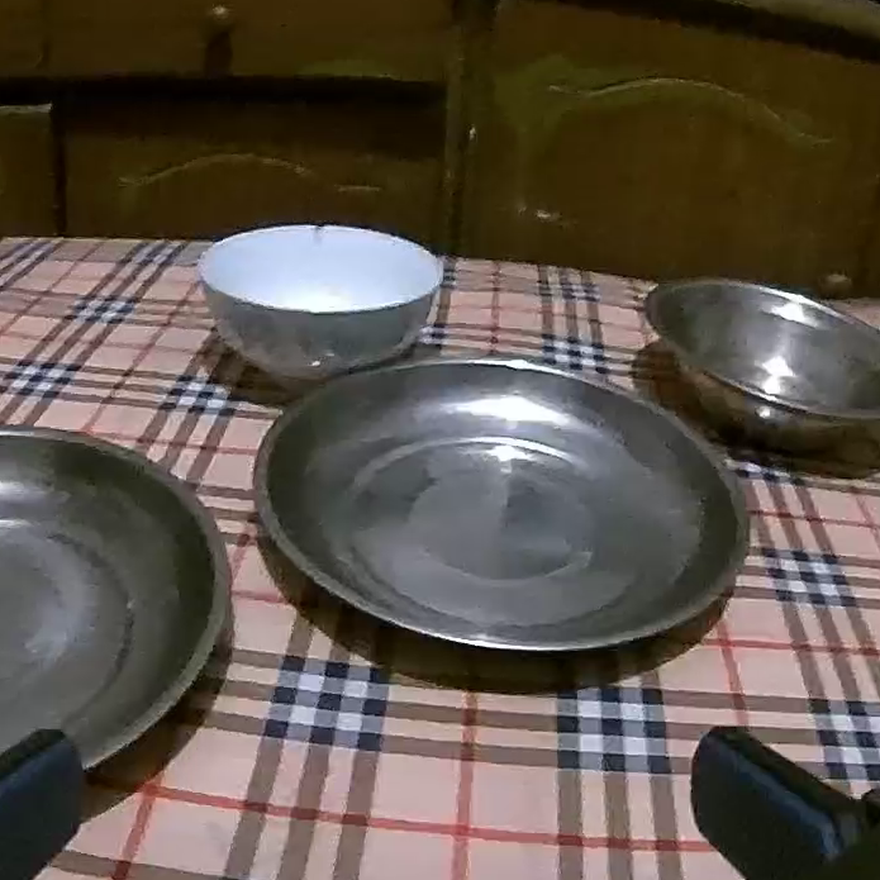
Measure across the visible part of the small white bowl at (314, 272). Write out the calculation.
Physical span ≈ 11.1 cm
Edge pixels: (208, 303), (433, 303)
Span in pixels = 433 - 208 = 225 px
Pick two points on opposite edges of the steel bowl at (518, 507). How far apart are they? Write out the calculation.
Physical span ≈ 20.8 cm
Edge pixels: (258, 463), (745, 544)
Span in pixels = sqrt((745 - 258)^2 + (544 - 463)^2) = 494 px
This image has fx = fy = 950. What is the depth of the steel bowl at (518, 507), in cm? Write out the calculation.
Depth = focal length * physical span / span in pixels = 950 * 20.8 / 494 = 40.0 cm
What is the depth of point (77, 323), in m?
0.557
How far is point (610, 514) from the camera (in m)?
0.423
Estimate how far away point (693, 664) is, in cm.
34.7
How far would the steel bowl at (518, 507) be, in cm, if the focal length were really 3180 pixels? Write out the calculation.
Depth = focal length * physical span / span in pixels = 3180 * 20.8 / 494 = 133.9 cm
